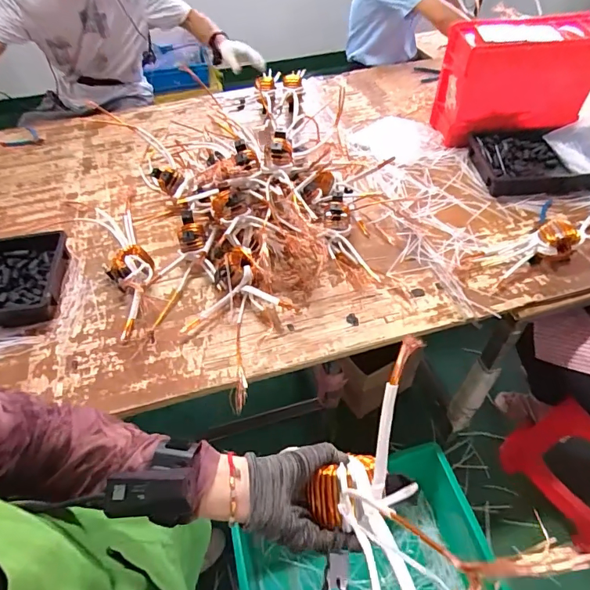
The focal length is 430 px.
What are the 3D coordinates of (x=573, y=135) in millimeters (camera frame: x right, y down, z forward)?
(774, -442, 1203)

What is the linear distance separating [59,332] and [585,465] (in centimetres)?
156.9

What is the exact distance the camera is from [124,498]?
1.113ft

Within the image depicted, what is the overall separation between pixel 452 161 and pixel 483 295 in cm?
49.3

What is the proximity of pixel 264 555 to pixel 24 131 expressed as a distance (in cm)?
146.9

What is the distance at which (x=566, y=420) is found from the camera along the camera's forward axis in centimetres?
125.8

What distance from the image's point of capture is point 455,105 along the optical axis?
3.985 feet

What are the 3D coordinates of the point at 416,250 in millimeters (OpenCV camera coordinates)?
(281, -102, 1000)

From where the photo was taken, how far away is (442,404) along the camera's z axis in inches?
60.92

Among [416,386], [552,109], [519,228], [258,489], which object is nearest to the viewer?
[258,489]

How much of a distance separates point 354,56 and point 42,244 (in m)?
1.39

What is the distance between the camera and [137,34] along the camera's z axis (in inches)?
57.69

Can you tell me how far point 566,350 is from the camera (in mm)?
1011

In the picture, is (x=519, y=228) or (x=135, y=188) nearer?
(x=519, y=228)

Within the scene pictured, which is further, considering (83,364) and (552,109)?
(552,109)

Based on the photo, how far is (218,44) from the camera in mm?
1423

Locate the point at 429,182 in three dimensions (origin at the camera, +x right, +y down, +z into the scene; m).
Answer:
(0.370, -0.307, 1.187)

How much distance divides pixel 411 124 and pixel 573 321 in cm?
72.0

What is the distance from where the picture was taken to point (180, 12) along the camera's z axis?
1441 mm

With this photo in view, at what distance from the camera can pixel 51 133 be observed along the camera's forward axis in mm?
1424

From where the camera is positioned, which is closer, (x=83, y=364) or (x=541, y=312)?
(x=83, y=364)

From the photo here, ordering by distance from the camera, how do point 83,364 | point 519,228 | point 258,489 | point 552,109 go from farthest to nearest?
1. point 552,109
2. point 519,228
3. point 83,364
4. point 258,489

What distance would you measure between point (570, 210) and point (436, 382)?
71.8cm
